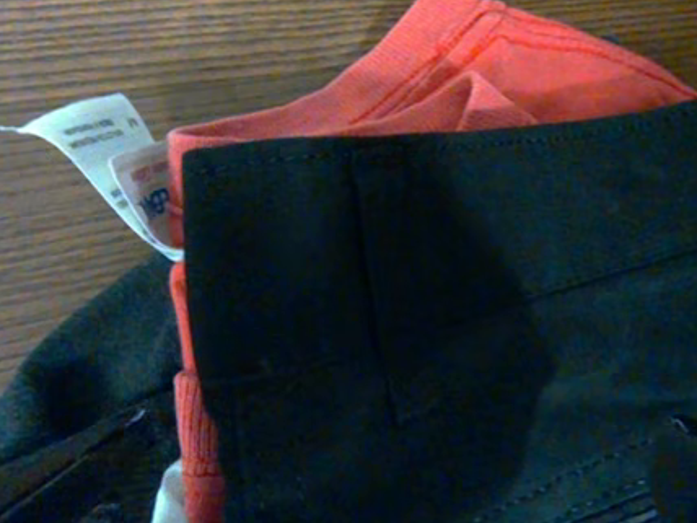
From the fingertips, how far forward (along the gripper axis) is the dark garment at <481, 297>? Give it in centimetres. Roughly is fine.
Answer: 3 cm
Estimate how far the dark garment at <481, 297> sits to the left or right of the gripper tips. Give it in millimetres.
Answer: right: 17 mm
